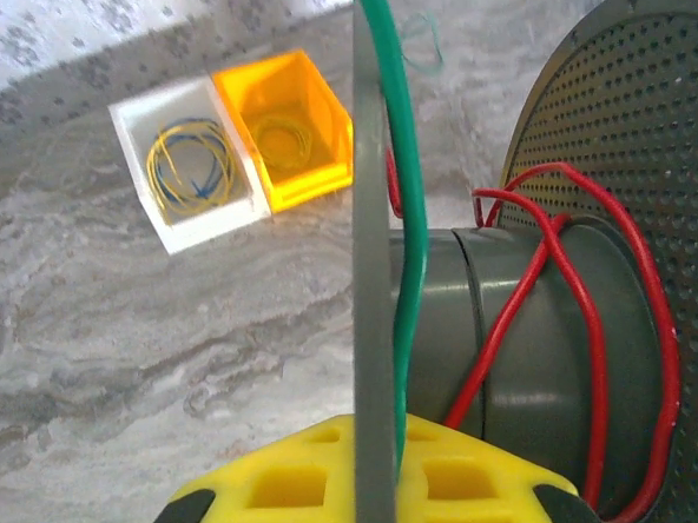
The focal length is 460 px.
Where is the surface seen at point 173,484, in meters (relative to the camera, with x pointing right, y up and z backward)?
(-0.164, -0.209, -0.433)

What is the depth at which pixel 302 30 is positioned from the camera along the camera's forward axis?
717 millimetres

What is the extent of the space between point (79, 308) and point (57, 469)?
162mm

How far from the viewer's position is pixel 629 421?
4.08 inches

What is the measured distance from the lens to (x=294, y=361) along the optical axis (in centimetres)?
48.8

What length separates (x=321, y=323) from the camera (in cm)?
50.7

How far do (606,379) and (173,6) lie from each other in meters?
0.683

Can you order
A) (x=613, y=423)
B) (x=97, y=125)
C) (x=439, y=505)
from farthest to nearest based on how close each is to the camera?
(x=97, y=125) > (x=613, y=423) > (x=439, y=505)

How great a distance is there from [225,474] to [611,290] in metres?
0.096

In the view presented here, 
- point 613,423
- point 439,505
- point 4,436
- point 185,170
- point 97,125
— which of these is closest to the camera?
point 439,505

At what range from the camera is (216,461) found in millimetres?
443

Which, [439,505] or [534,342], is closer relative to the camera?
[439,505]

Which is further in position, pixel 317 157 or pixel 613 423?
pixel 317 157

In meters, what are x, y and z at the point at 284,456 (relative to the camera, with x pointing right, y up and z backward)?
(-0.010, -0.031, -0.073)

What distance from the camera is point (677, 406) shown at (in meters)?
0.097

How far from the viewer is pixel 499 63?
69.9cm

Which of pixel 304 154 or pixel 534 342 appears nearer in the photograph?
pixel 534 342

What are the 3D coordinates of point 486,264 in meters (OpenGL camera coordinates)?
(0.035, -0.001, -0.118)

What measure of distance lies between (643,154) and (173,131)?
1.776ft

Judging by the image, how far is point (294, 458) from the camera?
0.073m

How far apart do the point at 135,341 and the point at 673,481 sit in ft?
1.626

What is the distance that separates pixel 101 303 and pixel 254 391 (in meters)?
0.198

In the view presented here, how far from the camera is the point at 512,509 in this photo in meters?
0.058
